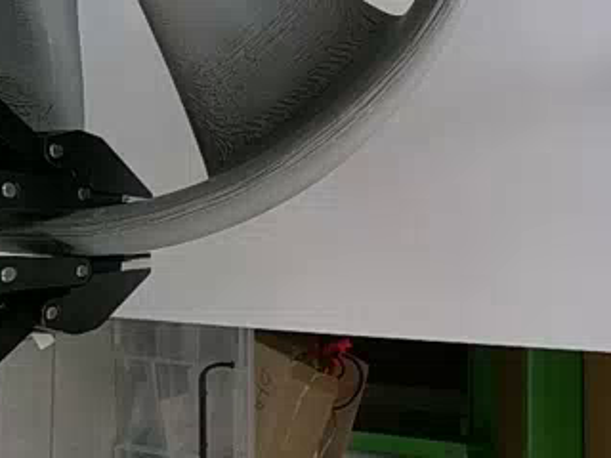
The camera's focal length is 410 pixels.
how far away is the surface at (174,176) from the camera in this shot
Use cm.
Around 46.8 centimetres.
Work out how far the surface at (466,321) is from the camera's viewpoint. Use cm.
About 37.9 centimetres from the camera.
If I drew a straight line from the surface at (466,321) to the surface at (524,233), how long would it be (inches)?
Estimated: 3.8 inches.
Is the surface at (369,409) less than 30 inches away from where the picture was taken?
Nope.
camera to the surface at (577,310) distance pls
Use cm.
About 35.5 centimetres.
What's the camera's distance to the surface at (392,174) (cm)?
Around 40.3 centimetres.
